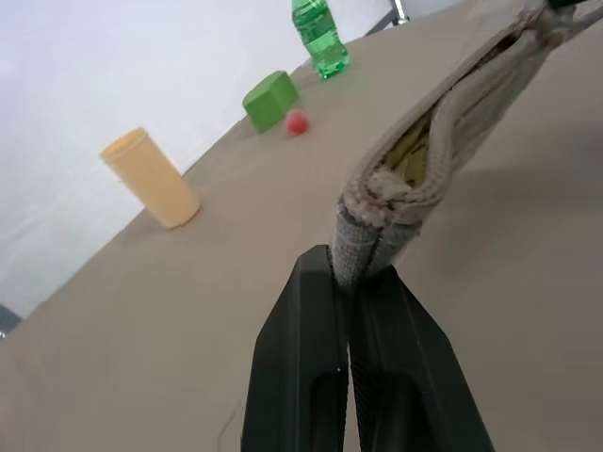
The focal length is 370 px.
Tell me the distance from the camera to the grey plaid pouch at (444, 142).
7.2 cm
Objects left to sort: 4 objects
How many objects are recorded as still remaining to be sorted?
4 objects
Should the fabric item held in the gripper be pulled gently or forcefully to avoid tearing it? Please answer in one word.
Gently
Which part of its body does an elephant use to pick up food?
An elephant uses its trunk to pick up food.
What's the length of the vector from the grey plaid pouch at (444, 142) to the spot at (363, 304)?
3.5 cm
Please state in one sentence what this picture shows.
A black gripper holds a greyish fabric item above a table on which several colourful objects stand.
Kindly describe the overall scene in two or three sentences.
The view is tilted and shows a brownish tabletop against a pale wall, with a dark gripper grasping a grey fabric item in the foreground. Farther back on the table are a tan cylinder, a green block, a small red object and a green bottle.
